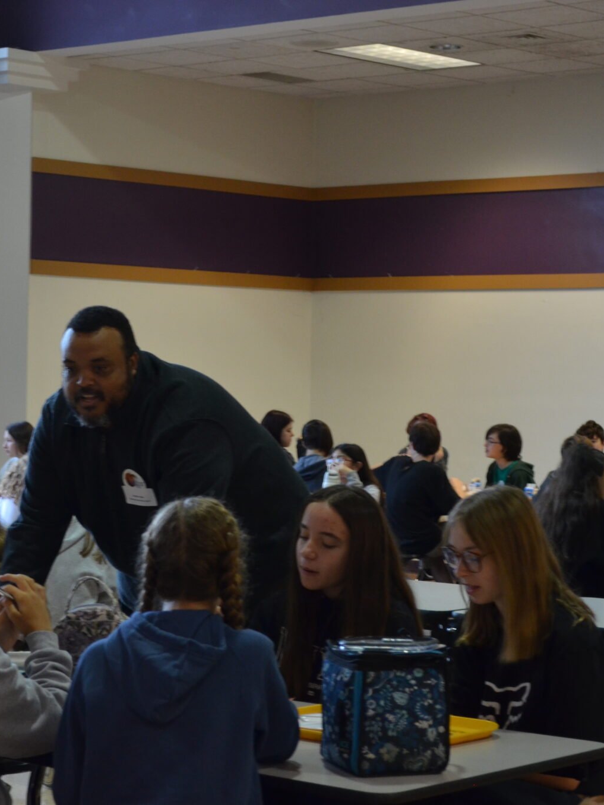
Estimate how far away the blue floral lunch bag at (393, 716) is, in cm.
248.6
